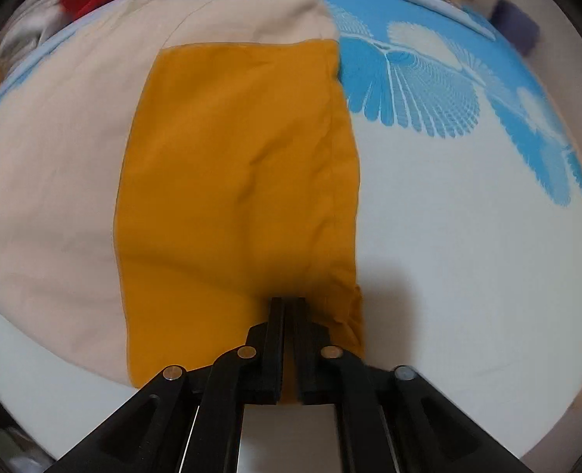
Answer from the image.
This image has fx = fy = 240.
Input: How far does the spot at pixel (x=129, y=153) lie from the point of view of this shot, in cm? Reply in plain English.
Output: The camera's distance to the spot at pixel (x=129, y=153) comes out to 15.3 centimeters.
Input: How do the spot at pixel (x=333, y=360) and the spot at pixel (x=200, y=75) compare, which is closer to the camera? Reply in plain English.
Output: Of the spot at pixel (x=200, y=75) and the spot at pixel (x=333, y=360), the one nearer the lens is the spot at pixel (x=333, y=360).
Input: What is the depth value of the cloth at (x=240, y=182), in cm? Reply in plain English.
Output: Measured from the camera, the cloth at (x=240, y=182) is 15.0 centimeters away.
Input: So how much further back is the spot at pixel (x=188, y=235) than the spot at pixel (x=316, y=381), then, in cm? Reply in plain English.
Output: Along the optical axis, the spot at pixel (x=188, y=235) is offset behind the spot at pixel (x=316, y=381) by 7.3 centimeters.
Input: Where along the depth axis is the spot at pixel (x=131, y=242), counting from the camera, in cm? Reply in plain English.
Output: In this image, the depth of the spot at pixel (x=131, y=242) is roughly 14.2 centimeters.
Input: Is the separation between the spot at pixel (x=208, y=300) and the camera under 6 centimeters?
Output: No.
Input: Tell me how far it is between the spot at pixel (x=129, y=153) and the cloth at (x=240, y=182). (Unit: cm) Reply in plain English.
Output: The Euclidean distance from the spot at pixel (x=129, y=153) to the cloth at (x=240, y=182) measures 10.4 centimeters.
